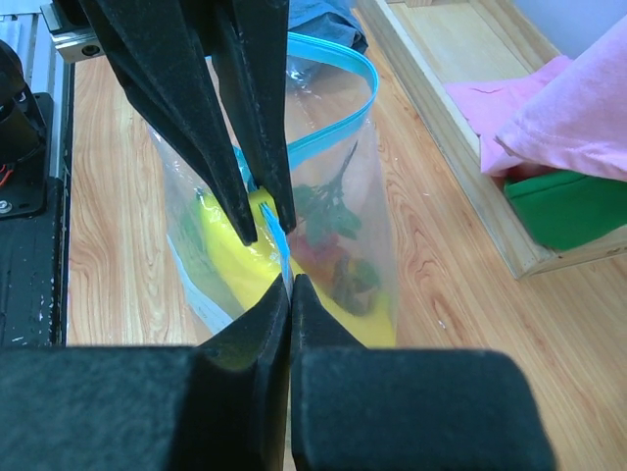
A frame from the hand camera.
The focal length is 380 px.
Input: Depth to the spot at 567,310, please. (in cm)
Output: 40.3
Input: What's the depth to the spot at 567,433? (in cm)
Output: 33.9
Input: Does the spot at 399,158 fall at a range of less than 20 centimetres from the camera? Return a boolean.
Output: False
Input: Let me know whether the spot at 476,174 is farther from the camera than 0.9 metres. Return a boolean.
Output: False
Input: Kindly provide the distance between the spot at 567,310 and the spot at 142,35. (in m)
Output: 0.462
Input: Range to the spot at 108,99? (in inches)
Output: 20.5
